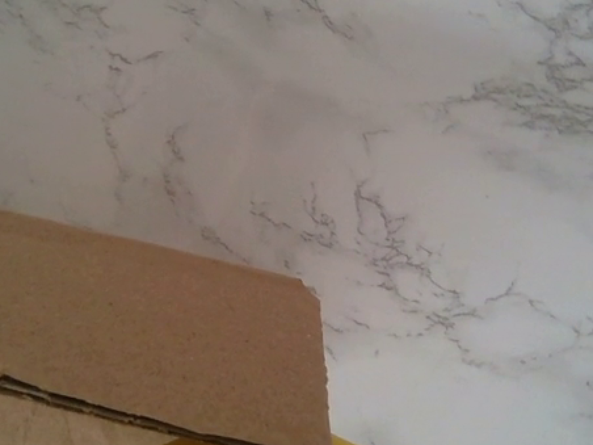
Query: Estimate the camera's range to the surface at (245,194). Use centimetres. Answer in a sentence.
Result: The distance from the camera to the surface at (245,194) is 27.1 centimeters.
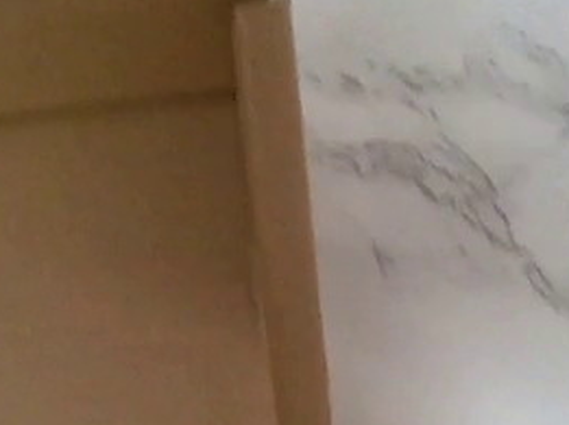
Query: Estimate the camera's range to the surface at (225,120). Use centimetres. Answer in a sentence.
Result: The distance from the camera to the surface at (225,120) is 17.9 centimeters.
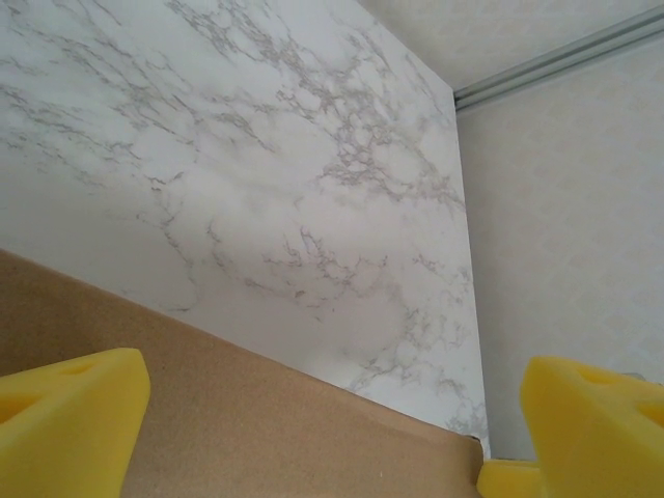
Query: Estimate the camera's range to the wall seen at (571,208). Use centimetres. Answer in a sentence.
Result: The distance from the camera to the wall seen at (571,208) is 66.9 centimeters.
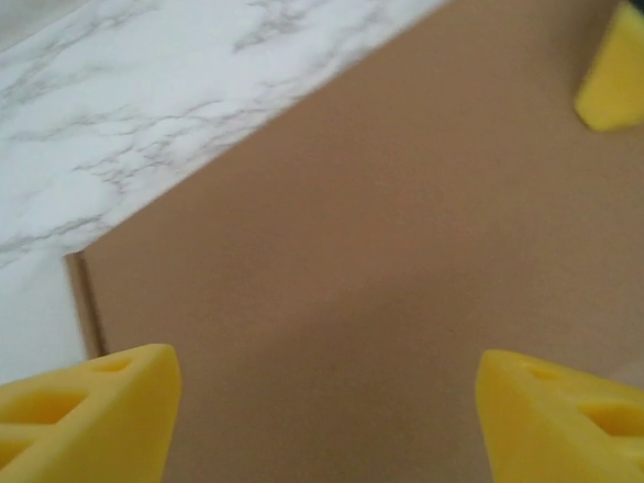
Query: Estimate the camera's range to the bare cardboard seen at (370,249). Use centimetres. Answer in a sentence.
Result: The distance from the camera to the bare cardboard seen at (370,249) is 17.9 centimeters.
